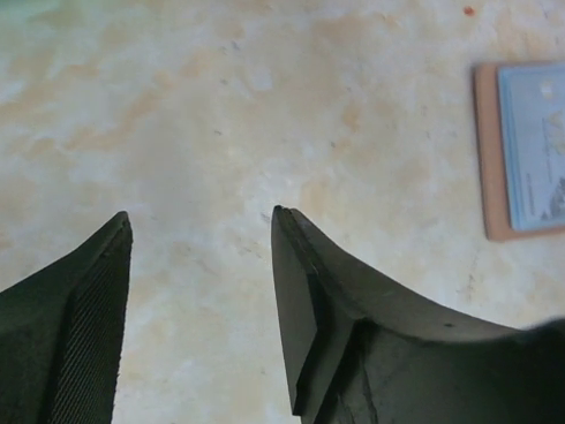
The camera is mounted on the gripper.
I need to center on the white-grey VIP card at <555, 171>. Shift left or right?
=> right
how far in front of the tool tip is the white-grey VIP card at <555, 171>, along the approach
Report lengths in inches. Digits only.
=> 4.0
